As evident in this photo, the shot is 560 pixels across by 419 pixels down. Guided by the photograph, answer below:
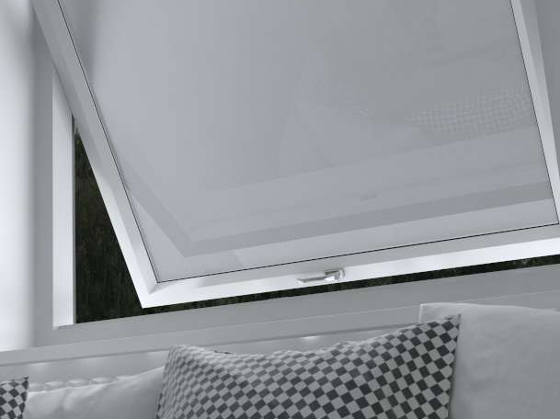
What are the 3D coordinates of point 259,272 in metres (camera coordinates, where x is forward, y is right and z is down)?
(2.30, -0.06, 0.18)

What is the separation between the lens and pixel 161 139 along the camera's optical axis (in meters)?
2.29

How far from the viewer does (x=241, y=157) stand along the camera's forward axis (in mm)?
2210

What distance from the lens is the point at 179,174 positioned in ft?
7.55

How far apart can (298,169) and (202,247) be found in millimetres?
399

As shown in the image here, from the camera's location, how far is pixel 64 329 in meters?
2.10

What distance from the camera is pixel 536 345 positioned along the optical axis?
1.01 m

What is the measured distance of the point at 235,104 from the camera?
2.16 m

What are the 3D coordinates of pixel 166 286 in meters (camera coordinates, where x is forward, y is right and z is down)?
(2.43, -0.34, 0.23)

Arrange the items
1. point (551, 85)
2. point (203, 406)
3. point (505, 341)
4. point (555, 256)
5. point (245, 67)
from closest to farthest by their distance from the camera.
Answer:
point (505, 341), point (203, 406), point (551, 85), point (245, 67), point (555, 256)

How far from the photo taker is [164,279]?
96.4 inches

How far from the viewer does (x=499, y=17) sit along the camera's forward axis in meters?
1.85

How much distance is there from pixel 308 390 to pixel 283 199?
1.14 metres

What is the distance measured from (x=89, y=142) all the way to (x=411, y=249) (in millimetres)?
966

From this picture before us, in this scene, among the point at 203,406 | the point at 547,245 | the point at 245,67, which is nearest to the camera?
the point at 203,406

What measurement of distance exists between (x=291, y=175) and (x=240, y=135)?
177 millimetres

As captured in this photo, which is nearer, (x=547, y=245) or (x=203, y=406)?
(x=203, y=406)

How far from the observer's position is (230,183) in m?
2.25

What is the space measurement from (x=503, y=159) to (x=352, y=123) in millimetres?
376

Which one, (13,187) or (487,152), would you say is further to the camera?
(13,187)

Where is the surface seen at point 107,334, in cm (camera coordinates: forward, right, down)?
(203, -44, 32)

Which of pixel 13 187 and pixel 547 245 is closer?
pixel 547 245

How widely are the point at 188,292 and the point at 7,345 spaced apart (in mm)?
552
